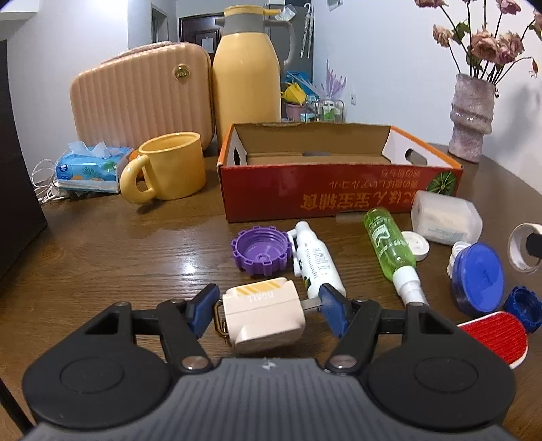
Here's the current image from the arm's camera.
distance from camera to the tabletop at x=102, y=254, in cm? About 24.7 centimeters
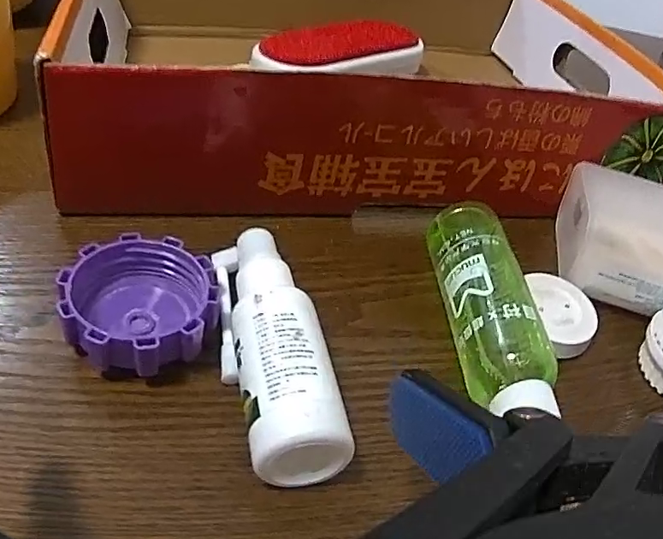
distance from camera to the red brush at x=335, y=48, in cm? About 36.5 centimeters
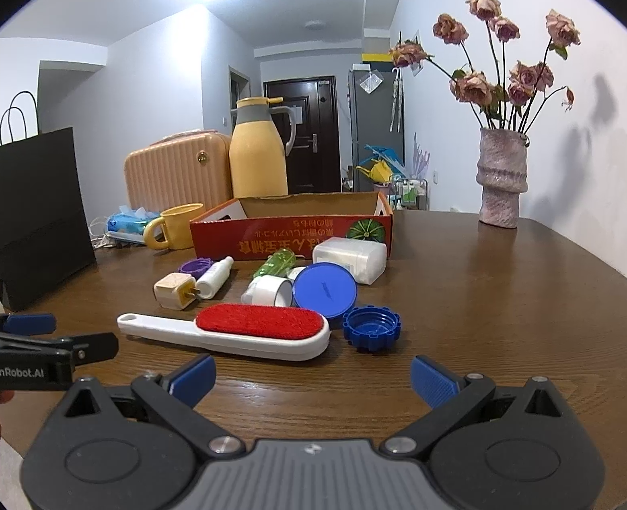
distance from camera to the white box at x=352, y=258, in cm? About 37.5 centimeters
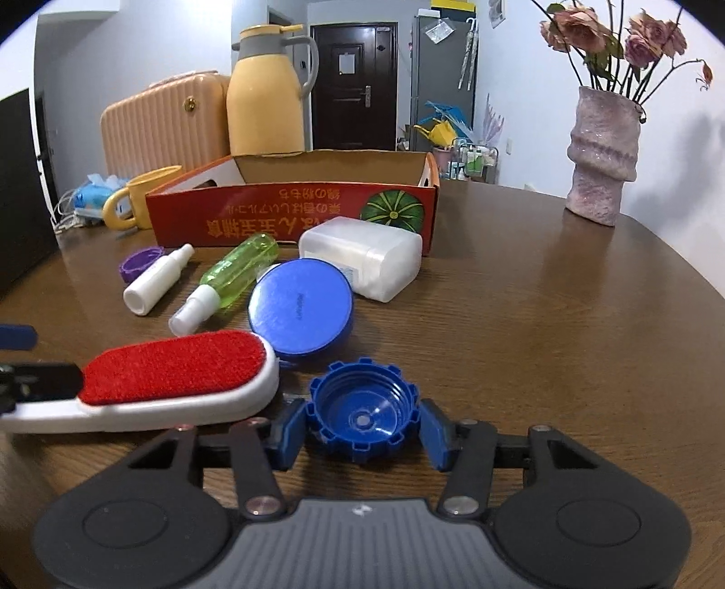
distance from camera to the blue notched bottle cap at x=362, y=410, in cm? About 14.8 centimeters
